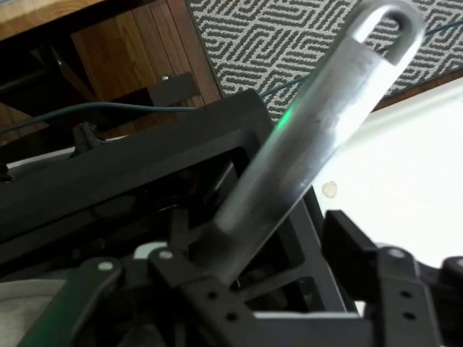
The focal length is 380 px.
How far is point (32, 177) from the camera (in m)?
0.254
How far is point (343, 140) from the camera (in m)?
0.139
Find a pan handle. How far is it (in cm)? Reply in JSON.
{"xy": [310, 136], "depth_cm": 13.5}
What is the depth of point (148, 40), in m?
1.257
